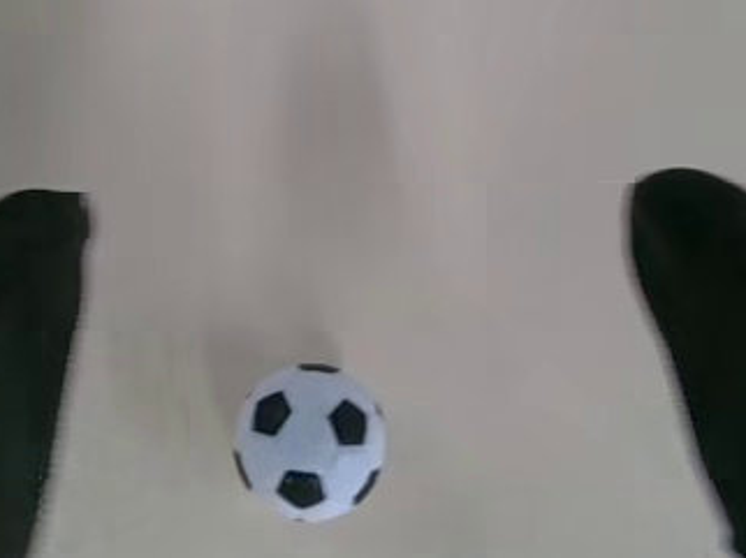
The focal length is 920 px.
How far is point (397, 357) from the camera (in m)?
0.164
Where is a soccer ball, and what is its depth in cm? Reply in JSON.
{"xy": [311, 445], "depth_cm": 13.6}
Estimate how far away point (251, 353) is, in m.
0.160
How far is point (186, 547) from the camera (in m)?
0.139
